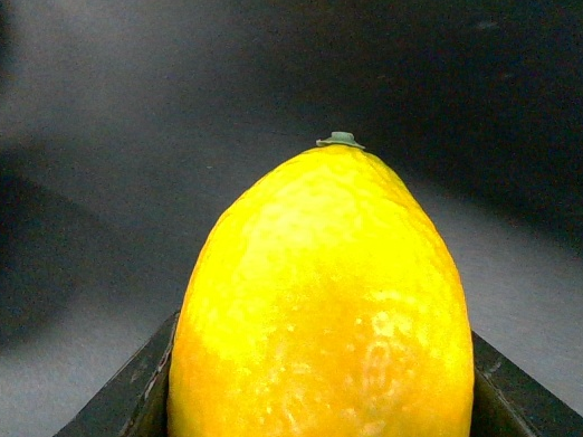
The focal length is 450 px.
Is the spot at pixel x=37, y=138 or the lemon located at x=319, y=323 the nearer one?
The lemon located at x=319, y=323
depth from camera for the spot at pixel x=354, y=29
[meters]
0.171 metres
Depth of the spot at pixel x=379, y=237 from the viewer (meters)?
0.069 metres
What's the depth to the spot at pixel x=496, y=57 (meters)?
0.162 metres
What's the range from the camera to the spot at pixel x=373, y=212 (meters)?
0.072 metres
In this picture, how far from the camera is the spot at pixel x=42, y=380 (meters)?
0.160 metres
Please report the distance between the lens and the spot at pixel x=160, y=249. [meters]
0.164 metres
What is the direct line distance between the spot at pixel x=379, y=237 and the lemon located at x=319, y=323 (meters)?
0.016 metres
